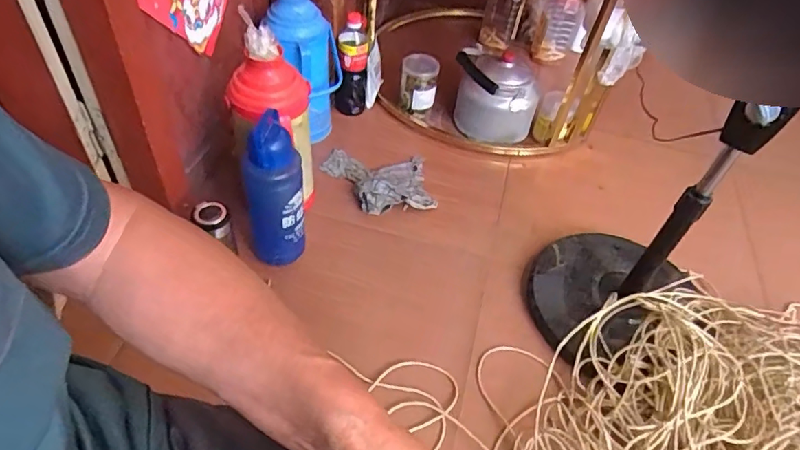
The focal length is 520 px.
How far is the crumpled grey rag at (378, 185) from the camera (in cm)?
121.7
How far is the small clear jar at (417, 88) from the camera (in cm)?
135.0
